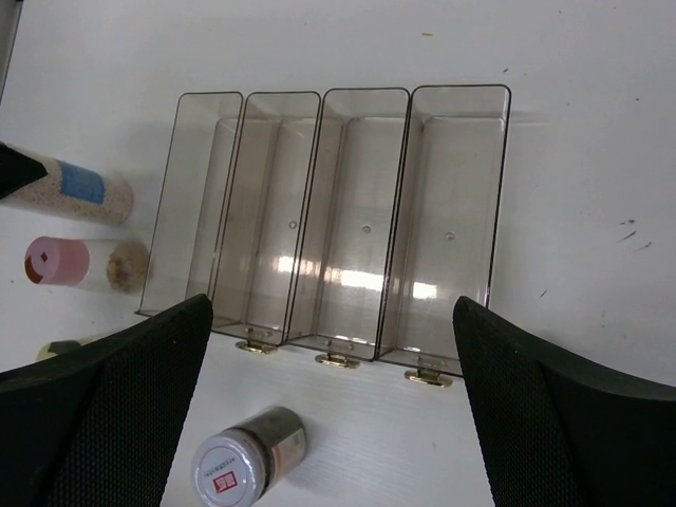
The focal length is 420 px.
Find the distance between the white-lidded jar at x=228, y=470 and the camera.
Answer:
approx. 31.8 cm
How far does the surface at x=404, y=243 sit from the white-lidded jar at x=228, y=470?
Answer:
approx. 24.0 cm
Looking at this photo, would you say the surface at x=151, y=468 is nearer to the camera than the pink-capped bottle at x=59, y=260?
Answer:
yes
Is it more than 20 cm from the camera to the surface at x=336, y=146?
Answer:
yes
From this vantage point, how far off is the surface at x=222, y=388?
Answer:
approx. 43.4 cm
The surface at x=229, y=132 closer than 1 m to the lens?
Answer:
yes
